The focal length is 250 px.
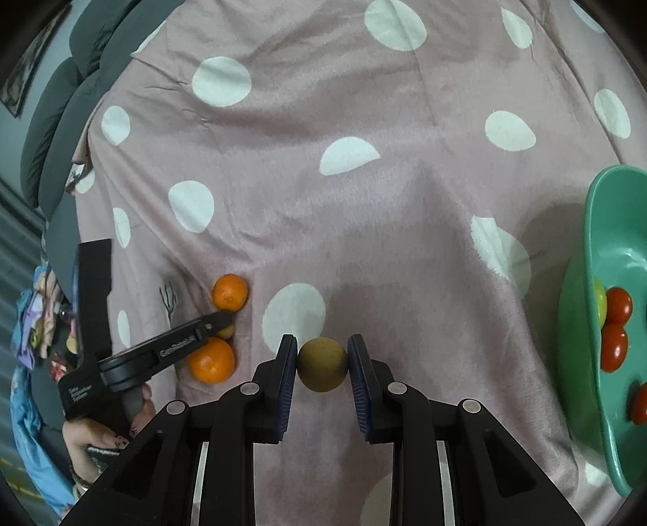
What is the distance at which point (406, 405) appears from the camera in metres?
0.07

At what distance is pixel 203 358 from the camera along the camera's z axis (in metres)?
0.20

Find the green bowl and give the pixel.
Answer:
[595,259]

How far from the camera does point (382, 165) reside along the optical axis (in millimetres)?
215

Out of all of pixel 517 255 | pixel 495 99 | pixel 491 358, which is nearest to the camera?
pixel 491 358

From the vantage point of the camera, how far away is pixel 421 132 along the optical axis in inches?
9.13

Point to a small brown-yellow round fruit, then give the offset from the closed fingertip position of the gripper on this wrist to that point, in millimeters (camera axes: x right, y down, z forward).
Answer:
[322,365], offset (-1, 6, -15)

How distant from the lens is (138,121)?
21.5 cm

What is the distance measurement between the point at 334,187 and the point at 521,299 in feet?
0.62

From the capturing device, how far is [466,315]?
14.0 cm

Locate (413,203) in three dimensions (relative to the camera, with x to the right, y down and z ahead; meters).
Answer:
(0.076, -0.061, 0.190)

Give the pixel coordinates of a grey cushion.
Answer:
[61,133]

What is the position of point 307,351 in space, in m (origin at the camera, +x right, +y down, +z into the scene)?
(-0.007, 0.036, 0.117)

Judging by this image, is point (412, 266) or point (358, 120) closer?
point (412, 266)

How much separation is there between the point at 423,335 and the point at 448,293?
34 millimetres

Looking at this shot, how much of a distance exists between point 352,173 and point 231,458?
0.771 ft

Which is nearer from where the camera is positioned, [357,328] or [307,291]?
[357,328]

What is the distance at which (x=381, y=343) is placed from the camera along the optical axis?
0.562ft

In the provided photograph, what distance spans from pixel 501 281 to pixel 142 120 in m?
0.41

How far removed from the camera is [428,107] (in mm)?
215
